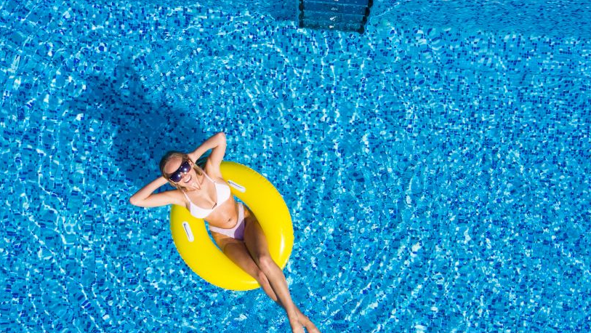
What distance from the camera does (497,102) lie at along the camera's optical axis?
3.52 meters

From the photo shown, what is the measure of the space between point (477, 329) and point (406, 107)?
64.4 inches

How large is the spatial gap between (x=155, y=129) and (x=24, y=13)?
1.16m

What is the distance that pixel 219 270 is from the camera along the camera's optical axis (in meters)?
3.08

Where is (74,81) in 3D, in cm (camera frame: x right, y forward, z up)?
(-151, 341, 58)

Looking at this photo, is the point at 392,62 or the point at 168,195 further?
the point at 392,62

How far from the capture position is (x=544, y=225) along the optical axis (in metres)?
3.48

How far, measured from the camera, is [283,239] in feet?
10.1

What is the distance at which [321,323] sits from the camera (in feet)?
11.4

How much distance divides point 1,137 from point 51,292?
1106 millimetres

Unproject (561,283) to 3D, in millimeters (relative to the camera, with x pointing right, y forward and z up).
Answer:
(1868, 3468, -824)

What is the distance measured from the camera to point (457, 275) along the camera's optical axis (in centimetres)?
348

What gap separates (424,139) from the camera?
3494mm

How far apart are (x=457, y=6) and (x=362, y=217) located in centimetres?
163

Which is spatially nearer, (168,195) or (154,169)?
(168,195)

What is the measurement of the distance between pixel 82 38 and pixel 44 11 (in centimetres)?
30

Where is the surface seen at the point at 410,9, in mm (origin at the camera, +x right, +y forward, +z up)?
(803, 3502, 1095)

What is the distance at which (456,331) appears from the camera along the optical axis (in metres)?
3.47

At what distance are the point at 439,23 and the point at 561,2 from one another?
0.86m

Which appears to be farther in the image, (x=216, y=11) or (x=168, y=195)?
(x=216, y=11)

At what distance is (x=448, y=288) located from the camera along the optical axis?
3.48m
